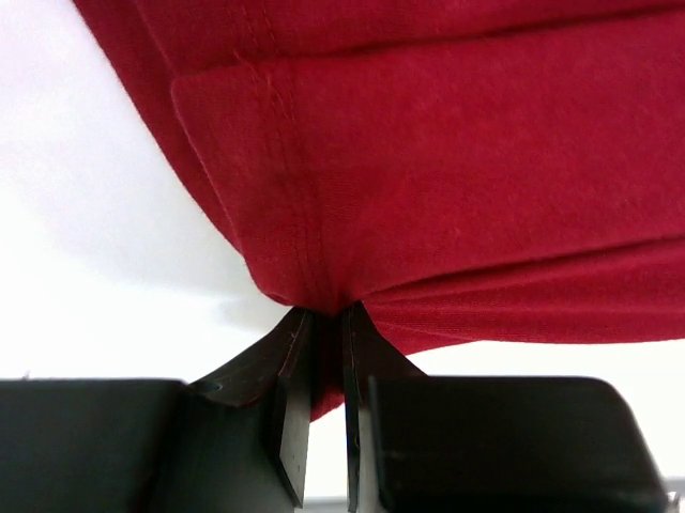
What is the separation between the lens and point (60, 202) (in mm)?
125

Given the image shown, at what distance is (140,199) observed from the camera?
123 millimetres

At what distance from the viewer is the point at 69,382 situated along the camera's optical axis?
0.03m

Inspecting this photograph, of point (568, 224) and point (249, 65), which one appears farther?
point (568, 224)

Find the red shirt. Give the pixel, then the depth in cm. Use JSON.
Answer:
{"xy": [450, 192], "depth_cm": 11.8}

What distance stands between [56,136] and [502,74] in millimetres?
117

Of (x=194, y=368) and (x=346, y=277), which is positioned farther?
(x=194, y=368)

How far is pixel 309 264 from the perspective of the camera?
0.12m

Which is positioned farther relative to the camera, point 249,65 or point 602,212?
point 602,212

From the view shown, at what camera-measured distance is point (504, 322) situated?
148mm

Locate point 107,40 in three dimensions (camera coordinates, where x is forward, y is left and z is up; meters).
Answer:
(0.094, 0.055, 0.051)

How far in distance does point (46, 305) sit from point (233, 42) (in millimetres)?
131

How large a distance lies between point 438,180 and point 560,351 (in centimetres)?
11.0

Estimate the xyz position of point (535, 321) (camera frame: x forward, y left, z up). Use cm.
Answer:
(14.8, -6.8, -2.1)

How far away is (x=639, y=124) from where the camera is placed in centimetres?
11.2

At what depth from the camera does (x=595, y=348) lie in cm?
17.8

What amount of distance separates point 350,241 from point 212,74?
5.6 cm

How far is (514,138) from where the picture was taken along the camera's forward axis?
0.11 metres
